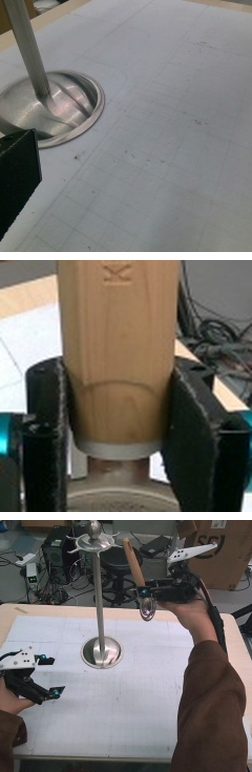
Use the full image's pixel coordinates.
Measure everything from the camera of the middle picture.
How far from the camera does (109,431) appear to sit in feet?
0.314

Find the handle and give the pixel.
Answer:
(117, 275)

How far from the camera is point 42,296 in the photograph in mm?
683

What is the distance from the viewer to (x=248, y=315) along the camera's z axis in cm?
176.1

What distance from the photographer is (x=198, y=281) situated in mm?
1912

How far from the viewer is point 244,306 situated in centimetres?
180.4

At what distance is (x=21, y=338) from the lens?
0.587 m
